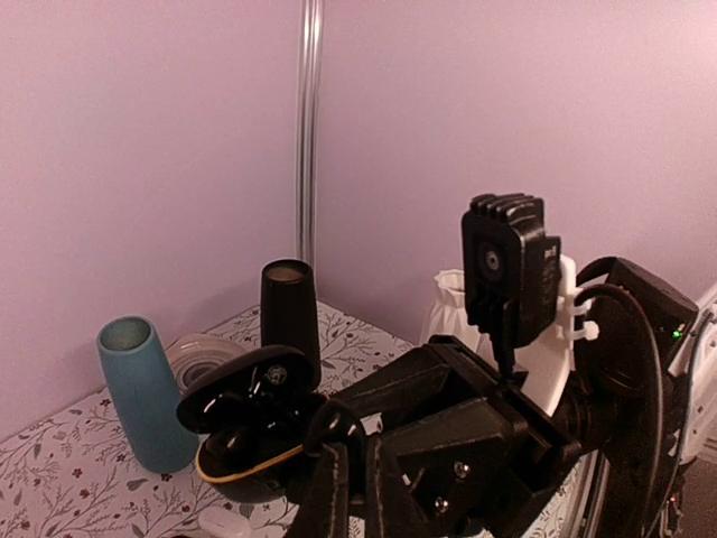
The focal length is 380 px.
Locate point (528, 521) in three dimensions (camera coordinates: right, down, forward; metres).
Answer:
(0.071, 0.106, 0.122)

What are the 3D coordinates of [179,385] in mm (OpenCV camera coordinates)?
(-292, 202, 570)

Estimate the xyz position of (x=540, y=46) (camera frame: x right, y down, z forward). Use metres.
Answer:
(0.282, -0.330, 0.471)

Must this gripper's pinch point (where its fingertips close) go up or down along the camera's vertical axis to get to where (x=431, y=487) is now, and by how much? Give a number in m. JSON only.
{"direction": "down", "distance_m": 0.037}

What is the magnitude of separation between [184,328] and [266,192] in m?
0.317

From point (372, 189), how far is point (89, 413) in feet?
2.175

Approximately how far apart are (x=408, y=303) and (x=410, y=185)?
245 millimetres

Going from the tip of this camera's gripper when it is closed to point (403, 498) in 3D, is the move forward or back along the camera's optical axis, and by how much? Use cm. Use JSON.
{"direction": "back", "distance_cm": 2.7}

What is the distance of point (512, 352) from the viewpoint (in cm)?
14.8

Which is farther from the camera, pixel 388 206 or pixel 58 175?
pixel 388 206

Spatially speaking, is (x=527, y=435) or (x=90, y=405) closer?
(x=527, y=435)

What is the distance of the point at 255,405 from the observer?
0.399 feet

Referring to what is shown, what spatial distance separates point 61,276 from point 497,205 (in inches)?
23.05

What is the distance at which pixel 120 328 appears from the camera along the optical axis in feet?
1.264

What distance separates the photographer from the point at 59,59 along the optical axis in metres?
0.352

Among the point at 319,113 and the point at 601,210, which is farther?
the point at 319,113

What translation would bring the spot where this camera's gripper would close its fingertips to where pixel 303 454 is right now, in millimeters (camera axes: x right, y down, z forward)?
(-17, 8, 16)

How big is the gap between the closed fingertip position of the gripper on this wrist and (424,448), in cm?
3.6

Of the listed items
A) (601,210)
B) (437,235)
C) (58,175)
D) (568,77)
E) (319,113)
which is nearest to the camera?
(58,175)

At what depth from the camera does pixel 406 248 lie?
0.743m

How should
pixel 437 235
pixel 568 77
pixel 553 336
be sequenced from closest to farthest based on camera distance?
pixel 553 336, pixel 568 77, pixel 437 235

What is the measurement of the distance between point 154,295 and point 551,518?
711 mm

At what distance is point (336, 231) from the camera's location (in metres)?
0.838

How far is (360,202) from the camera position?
77.1cm

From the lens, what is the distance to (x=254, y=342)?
70.7cm

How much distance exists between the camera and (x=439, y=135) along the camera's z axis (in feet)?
2.050

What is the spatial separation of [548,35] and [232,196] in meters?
0.612
